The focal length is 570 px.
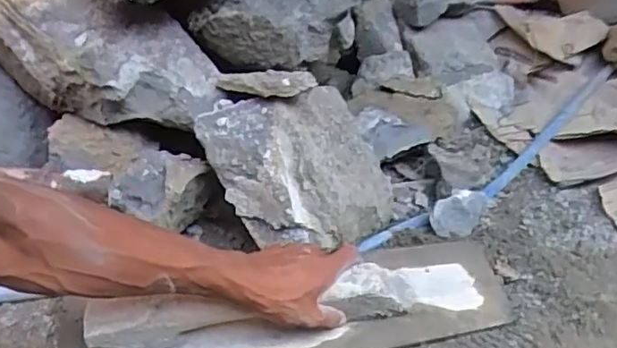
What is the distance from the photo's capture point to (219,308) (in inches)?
22.23

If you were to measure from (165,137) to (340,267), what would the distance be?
29.6 centimetres

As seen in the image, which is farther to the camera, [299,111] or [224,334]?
[299,111]

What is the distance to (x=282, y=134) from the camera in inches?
26.23

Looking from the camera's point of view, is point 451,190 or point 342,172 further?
point 451,190

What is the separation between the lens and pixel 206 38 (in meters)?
0.747

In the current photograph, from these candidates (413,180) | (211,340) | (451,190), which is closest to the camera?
(211,340)

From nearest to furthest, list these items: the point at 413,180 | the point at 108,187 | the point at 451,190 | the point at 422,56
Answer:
the point at 108,187
the point at 451,190
the point at 413,180
the point at 422,56

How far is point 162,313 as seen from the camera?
548 millimetres

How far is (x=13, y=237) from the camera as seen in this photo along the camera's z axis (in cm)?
40.0

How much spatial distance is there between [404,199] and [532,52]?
430 mm

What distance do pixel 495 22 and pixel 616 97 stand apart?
27.3 cm

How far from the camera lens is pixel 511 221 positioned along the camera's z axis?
0.826 m

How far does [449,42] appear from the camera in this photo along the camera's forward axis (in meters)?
1.019

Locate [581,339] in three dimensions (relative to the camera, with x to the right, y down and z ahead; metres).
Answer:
(0.308, 0.186, 0.653)

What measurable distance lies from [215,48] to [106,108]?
165 mm

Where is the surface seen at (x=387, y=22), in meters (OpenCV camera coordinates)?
(0.144, -0.276, 1.045)

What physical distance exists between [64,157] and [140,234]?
266mm

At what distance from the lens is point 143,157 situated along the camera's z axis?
2.372ft

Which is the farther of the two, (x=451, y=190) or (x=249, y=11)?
(x=451, y=190)

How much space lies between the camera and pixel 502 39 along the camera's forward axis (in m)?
1.098

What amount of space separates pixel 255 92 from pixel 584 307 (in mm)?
469

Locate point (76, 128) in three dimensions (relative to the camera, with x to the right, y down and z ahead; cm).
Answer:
(-28.7, -5.6, 69.8)
